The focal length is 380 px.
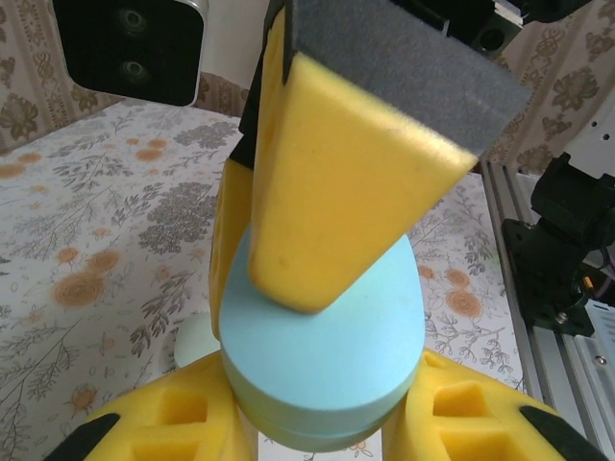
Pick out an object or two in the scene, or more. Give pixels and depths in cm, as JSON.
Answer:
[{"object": "case", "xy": [327, 355], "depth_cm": 6.7}]

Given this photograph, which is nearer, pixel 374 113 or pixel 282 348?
pixel 374 113

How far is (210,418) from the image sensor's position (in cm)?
6.2

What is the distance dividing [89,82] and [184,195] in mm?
389

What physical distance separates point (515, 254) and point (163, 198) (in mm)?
468

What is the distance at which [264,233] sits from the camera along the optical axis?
6.1 centimetres

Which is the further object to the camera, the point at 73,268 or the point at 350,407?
the point at 73,268

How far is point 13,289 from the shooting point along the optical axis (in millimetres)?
353

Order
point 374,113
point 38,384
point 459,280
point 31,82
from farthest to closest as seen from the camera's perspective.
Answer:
point 31,82
point 459,280
point 38,384
point 374,113

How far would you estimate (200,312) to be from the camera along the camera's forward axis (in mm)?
360

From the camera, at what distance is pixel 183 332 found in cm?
33.5

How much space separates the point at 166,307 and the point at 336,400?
13.08 inches

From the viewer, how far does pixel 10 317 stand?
32.9 centimetres

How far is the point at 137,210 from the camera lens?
0.471 metres

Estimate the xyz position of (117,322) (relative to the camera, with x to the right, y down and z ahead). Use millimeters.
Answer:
(-176, 83, 340)

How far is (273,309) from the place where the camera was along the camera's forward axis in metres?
0.073

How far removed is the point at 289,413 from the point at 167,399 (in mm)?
23

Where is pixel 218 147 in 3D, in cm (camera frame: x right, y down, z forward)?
(-15.6, -14.1, 63.1)
